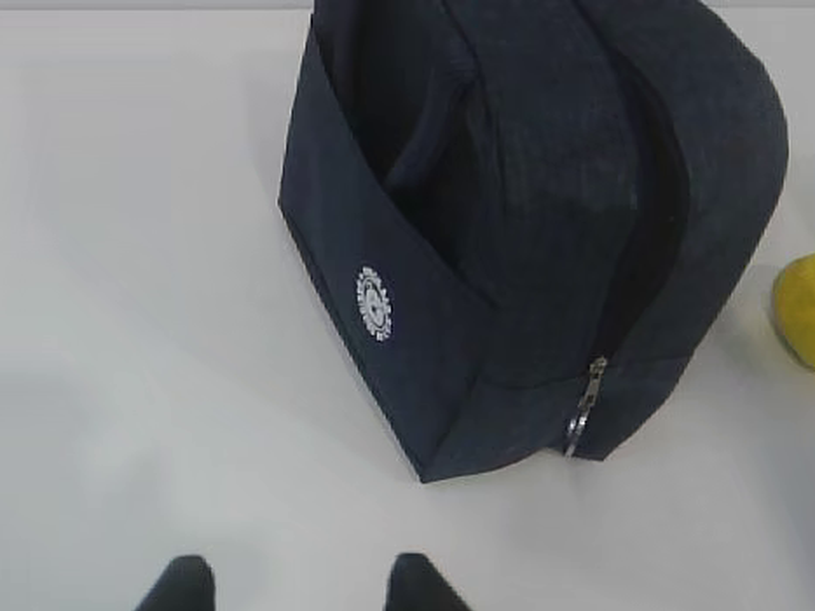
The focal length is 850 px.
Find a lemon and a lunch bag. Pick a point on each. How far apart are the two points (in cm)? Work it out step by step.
Lemon: pixel (810, 313), depth ≈ 40.8 cm
Lunch bag: pixel (527, 210), depth ≈ 25.9 cm
Gap in the image plane ≈ 17.6 cm
Depth gap = 40.8 − 25.9 = 14.9 cm
Total distance = √(gap in the image plane² + depth gap²) = √(17.6² + 14.9²) = 23.1 cm
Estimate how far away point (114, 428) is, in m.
0.381
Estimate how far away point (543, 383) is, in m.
0.315
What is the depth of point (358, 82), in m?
0.351
